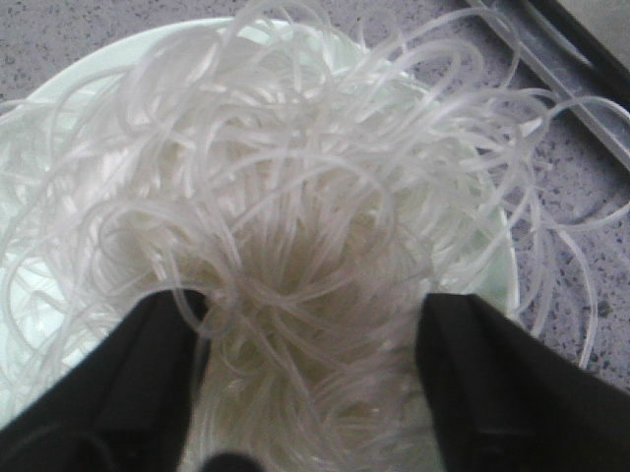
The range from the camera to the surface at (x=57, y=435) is 3 in.
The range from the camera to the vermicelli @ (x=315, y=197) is 5 in.
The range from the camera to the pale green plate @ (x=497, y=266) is 5 in.
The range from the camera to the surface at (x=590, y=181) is 7 in.
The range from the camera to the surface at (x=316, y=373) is 5 in.
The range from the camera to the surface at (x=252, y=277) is 5 in.
